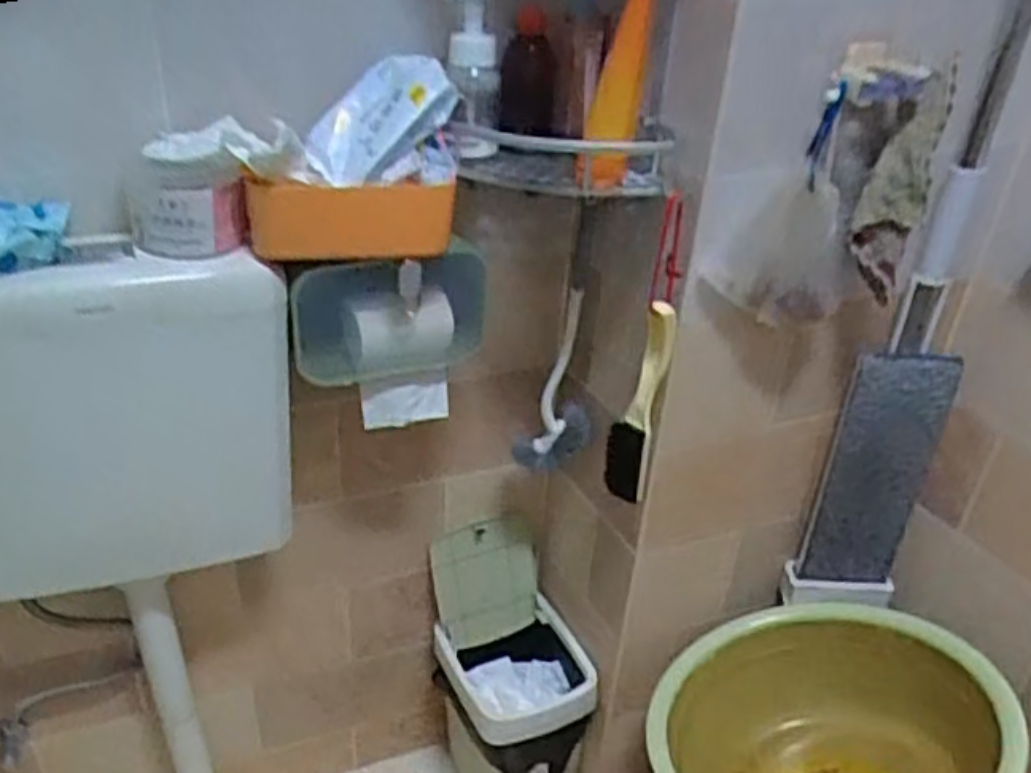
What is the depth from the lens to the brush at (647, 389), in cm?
101.9
